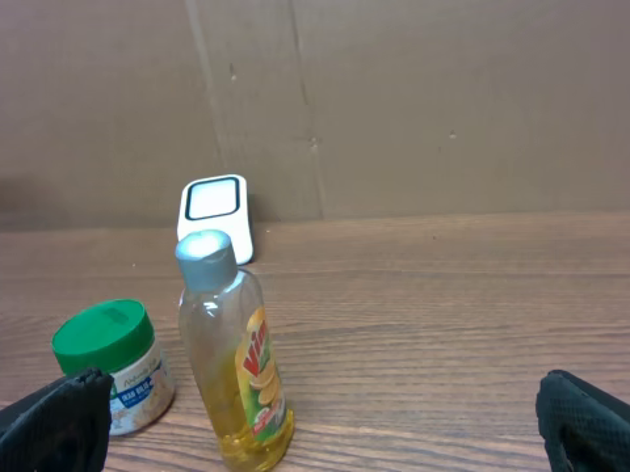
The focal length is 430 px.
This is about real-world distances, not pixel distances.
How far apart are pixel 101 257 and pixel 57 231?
0.660 ft

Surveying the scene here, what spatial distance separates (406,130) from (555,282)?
0.893 ft

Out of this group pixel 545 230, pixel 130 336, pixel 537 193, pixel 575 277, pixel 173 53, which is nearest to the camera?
pixel 130 336

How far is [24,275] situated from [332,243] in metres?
0.449

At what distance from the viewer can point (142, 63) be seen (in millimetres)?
626

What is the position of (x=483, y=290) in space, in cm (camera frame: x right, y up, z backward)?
(17.5, -5.6, -43.2)

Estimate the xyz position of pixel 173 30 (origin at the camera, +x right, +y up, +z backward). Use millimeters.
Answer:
(-194, 284, -593)

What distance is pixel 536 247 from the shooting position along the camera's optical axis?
0.492 metres

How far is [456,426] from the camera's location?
292 mm

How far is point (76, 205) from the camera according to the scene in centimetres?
77.9

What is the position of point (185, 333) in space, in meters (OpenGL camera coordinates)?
(-0.074, -0.056, -0.249)

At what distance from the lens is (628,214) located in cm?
53.2

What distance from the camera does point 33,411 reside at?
74 millimetres

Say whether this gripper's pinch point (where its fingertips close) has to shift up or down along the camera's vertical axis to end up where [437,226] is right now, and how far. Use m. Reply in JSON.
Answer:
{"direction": "up", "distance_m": 0.048}

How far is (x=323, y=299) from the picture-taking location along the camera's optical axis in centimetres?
46.1

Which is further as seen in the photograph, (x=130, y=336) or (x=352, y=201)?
(x=352, y=201)

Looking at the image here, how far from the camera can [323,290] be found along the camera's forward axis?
0.478m

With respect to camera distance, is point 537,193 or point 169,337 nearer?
point 169,337

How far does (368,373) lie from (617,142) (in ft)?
1.440

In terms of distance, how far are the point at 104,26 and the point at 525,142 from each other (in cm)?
60.7

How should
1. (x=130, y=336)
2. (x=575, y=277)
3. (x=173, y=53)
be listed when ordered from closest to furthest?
(x=130, y=336)
(x=575, y=277)
(x=173, y=53)

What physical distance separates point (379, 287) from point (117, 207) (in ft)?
1.708

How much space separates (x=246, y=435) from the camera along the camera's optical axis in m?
0.273

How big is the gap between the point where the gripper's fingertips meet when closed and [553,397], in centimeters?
4.6

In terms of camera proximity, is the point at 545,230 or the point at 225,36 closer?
the point at 545,230

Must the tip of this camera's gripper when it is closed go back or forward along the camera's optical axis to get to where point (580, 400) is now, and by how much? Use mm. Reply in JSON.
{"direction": "back", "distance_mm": 18}

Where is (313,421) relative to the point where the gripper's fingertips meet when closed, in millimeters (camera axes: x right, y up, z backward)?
(-5, -104, -222)
